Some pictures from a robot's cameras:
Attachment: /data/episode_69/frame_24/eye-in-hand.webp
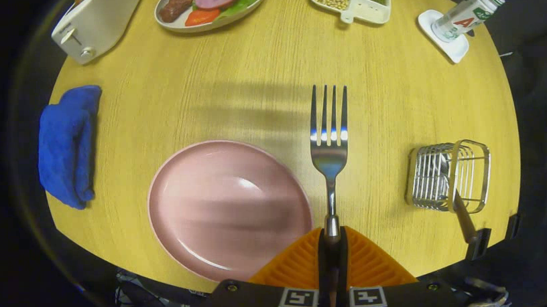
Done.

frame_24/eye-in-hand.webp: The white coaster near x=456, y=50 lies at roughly 30.0 centimeters from the camera.
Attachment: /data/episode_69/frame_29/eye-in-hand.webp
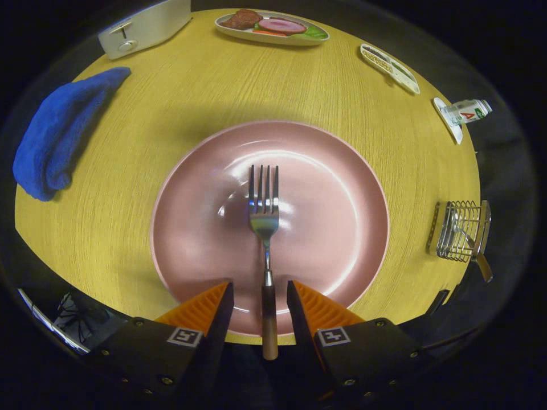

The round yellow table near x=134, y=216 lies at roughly 14.0 centimeters from the camera.
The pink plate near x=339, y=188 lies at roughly 17.2 centimeters from the camera.
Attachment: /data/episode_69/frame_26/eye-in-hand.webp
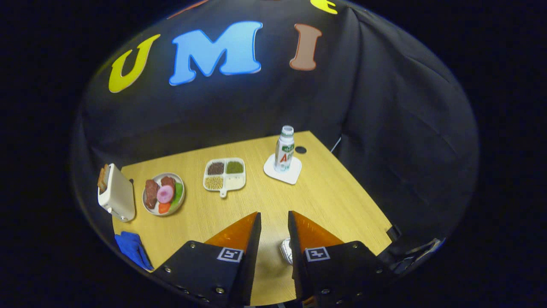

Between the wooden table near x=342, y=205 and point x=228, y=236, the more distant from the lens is the wooden table near x=342, y=205.
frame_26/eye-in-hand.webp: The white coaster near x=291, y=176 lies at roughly 52.9 centimeters from the camera.
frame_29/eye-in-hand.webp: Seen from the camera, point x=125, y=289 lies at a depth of 12.9 centimeters.
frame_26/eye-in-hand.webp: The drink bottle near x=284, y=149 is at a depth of 46.9 centimeters.
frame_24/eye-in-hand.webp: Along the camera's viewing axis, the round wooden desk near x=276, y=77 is 29.1 centimeters out.
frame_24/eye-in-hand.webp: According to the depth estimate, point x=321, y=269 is 8.9 centimeters from the camera.
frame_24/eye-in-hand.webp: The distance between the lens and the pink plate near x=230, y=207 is 26.1 centimeters.
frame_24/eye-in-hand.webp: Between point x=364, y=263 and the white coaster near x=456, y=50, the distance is 51.2 centimeters.
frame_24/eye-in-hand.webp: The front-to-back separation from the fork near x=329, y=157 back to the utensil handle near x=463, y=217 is 2.2 centimeters.
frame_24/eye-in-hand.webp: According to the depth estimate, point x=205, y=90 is 28.7 centimeters from the camera.
